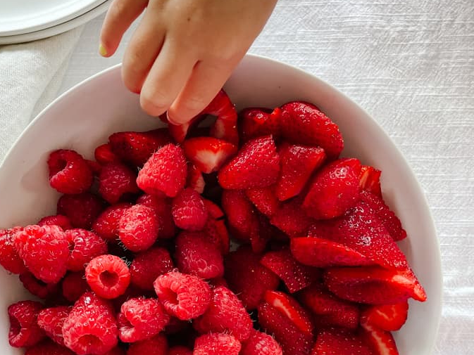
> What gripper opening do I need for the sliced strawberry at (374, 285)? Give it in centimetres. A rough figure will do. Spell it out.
Two centimetres
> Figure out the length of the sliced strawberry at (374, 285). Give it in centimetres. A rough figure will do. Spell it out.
Five centimetres
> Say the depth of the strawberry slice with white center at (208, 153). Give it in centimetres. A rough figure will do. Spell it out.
Forty-seven centimetres
